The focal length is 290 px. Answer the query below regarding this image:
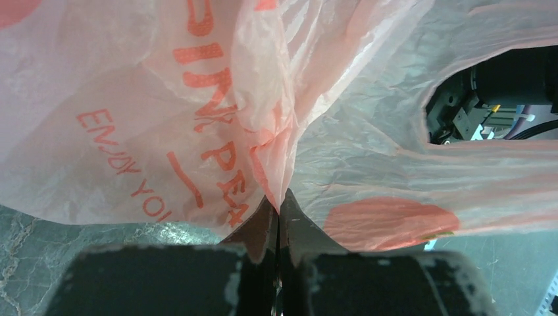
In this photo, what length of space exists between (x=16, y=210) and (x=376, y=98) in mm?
225

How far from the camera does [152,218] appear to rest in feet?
0.53

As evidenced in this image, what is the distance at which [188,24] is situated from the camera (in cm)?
14.4

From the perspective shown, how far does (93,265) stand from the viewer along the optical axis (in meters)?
0.03

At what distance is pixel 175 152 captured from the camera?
0.522 ft

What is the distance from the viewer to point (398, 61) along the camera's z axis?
0.719 ft

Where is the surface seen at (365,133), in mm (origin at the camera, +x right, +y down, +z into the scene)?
(62, -19, 215)

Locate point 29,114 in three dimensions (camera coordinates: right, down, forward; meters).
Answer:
(-0.116, -0.020, 0.128)

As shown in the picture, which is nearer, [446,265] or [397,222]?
[446,265]

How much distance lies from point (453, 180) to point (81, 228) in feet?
0.82

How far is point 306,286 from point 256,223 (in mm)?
66

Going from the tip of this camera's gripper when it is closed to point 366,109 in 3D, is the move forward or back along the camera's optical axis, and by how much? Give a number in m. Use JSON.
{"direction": "forward", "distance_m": 0.064}

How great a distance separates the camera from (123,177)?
0.15 metres

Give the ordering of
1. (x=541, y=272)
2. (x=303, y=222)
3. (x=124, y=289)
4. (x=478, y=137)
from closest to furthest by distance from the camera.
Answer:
(x=124, y=289) < (x=303, y=222) < (x=478, y=137) < (x=541, y=272)

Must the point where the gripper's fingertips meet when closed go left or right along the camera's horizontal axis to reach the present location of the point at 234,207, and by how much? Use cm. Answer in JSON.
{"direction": "left", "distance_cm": 2.8}

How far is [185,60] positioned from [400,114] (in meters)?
0.16

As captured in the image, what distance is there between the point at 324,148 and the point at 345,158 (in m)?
0.02

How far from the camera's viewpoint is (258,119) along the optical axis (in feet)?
0.48

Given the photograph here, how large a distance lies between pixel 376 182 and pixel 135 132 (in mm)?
167

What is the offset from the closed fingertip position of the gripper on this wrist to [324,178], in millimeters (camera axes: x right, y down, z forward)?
(32, -4, 62)

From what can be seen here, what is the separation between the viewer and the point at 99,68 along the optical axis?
0.14 meters

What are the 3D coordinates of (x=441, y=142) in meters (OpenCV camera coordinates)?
(0.145, -0.015, 0.260)

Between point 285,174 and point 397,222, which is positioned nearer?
point 285,174

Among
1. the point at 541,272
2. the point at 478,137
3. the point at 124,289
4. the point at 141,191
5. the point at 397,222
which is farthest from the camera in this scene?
the point at 541,272

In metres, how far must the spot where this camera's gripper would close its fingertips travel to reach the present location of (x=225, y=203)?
0.04

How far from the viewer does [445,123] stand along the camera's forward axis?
25.7 cm

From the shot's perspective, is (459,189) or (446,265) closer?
(446,265)
